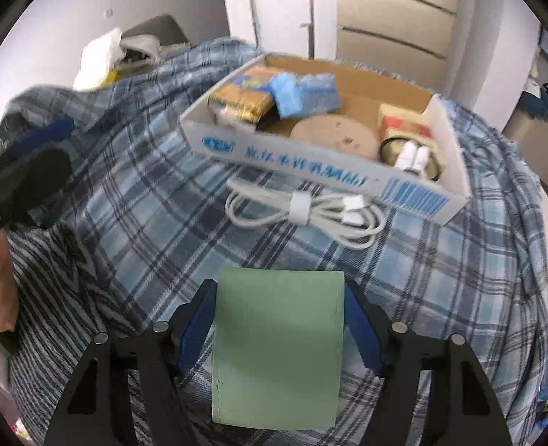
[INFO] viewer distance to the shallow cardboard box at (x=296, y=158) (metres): 0.153
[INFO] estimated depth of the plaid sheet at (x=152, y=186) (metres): 0.187
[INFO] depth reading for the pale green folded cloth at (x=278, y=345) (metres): 0.101
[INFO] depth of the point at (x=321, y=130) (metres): 0.182
